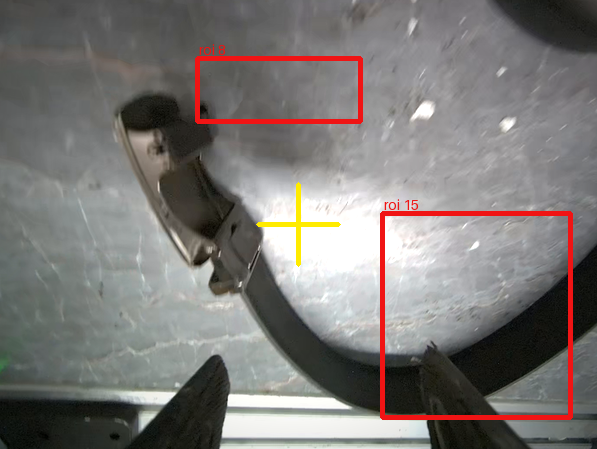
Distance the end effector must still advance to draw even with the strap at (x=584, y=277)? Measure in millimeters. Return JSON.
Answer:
{"value_mm": 99}
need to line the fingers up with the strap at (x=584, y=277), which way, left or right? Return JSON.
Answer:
{"value": "right"}
